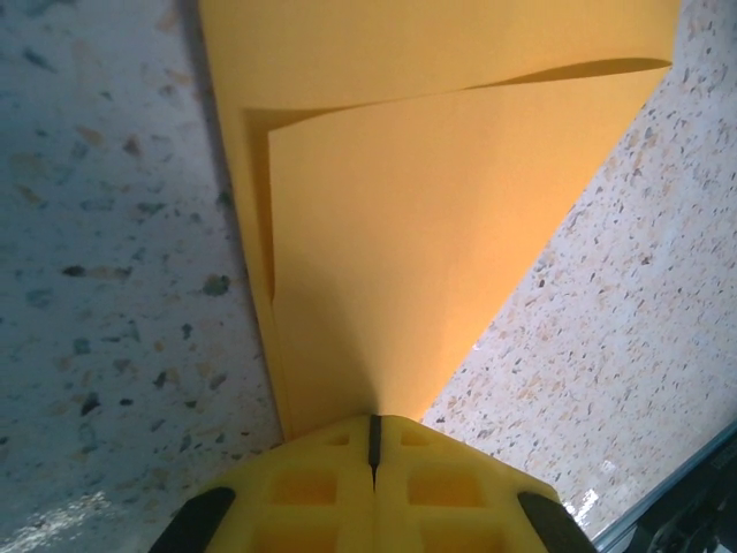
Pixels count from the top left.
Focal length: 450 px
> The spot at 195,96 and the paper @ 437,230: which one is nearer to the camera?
The spot at 195,96
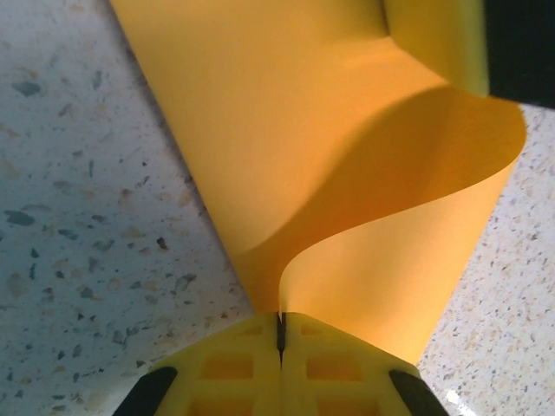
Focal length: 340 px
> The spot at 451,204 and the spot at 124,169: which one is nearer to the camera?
The spot at 124,169
